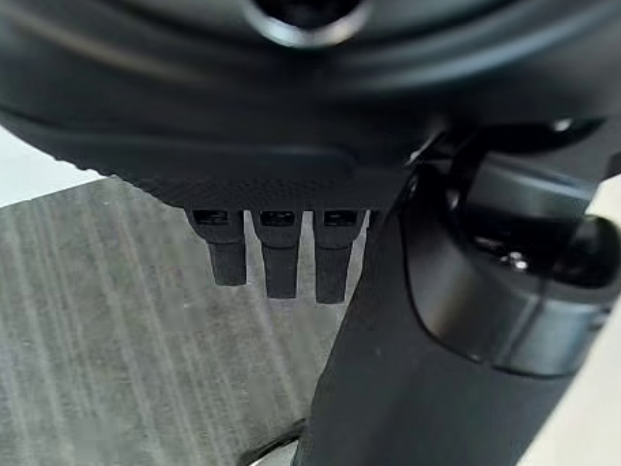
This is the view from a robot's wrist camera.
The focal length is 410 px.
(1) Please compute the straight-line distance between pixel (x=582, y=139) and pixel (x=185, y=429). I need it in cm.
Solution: 59.4 cm.
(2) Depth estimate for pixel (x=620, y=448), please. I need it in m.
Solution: 0.379 m.
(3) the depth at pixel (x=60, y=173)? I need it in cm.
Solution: 65.7 cm.
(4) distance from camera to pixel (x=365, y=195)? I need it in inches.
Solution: 3.3 in.
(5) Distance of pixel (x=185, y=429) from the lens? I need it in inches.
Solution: 21.2 in.
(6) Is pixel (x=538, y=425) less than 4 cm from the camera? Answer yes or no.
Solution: No.
